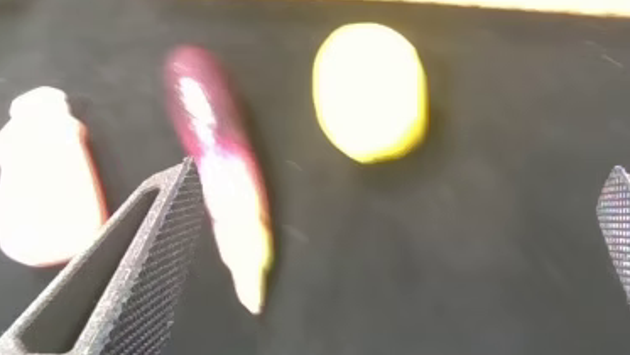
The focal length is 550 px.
(1) What is the distance between the camera and the spot at (220, 17)?
Solution: 417 mm
(2) In this image, is the spot at (245, 330) over 100 mm away from the camera?
Solution: yes
(3) Is the spot at (369, 271) or the spot at (149, 337) the nearer one?
Solution: the spot at (149, 337)
(4) Camera distance of the spot at (78, 234)?
Solution: 327 mm
(5) Looking at this photo, is the spot at (564, 44) or the spot at (355, 332) farther from where the picture was taken?
Solution: the spot at (564, 44)
